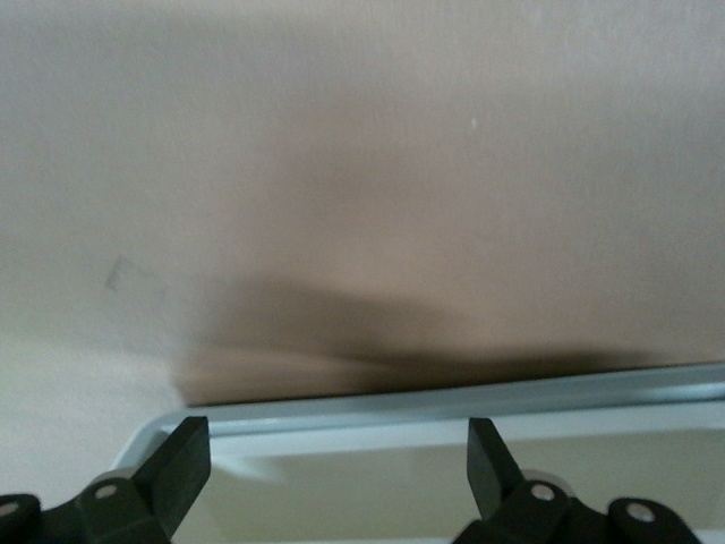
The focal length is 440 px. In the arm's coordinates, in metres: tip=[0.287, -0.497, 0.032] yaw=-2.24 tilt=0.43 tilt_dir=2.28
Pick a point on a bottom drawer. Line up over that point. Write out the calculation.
Bottom drawer: pixel (454, 415)
Spot straight below the gripper: (351, 363)
Offset right in the image ≈ 0.046 m
Offset up in the image ≈ -0.012 m
Image right, in the arm's axes = (cos(yaw), sin(yaw)) = (cos(-2.24), sin(-2.24)) = (-0.620, -0.784)
Image up, in the arm's axes = (-sin(yaw), cos(yaw)) = (0.784, -0.620)
Move = offset right · image right + offset up · image up = 0.046 · (-0.620, -0.784) + (-0.012) · (0.784, -0.620) = (-0.038, -0.029) m
New position = tip + move = (0.287, -0.497) + (-0.038, -0.029) = (0.249, -0.526) m
Distance to move = √((-0.038)² + (-0.029)²) = 0.048 m
Lined up before moving (within 0.02 m)? 0.048 ≥ 0.02, so no
